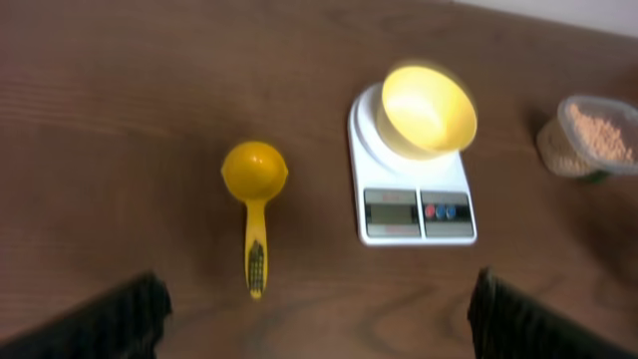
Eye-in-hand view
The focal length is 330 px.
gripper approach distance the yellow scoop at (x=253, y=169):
24.5 cm
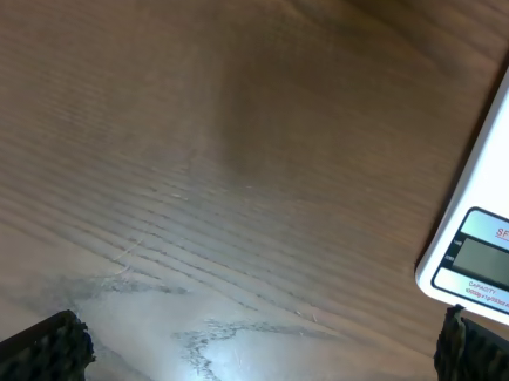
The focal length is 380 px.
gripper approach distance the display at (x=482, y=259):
12.1 cm
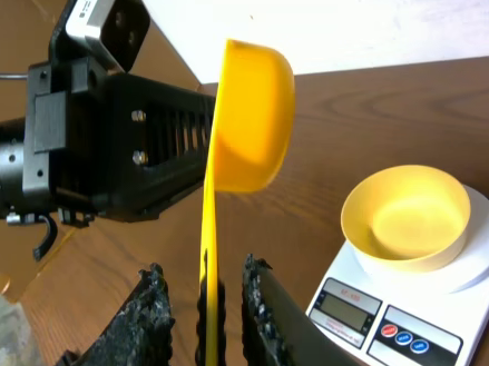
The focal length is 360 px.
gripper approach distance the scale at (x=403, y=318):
18.8 cm
